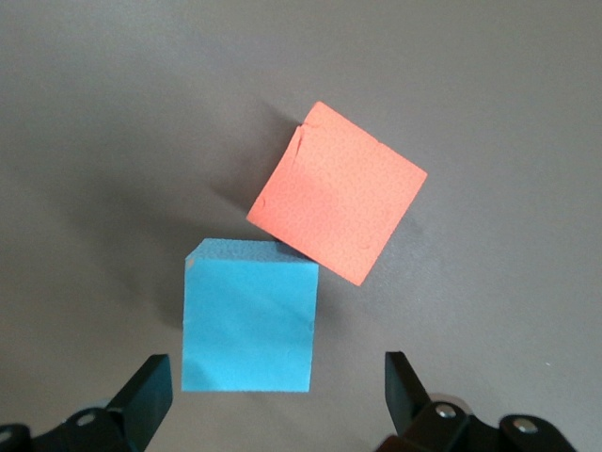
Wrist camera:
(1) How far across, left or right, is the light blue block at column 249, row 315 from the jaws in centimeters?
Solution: left by 1.3 cm
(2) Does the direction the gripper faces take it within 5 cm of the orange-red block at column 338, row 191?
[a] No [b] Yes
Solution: a
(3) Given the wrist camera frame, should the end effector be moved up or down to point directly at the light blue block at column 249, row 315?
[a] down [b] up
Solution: b
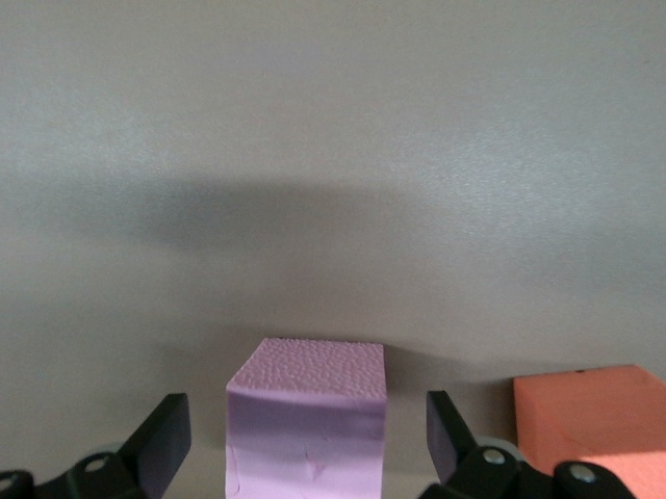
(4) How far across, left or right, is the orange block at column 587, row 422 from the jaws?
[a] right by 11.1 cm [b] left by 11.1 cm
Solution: a
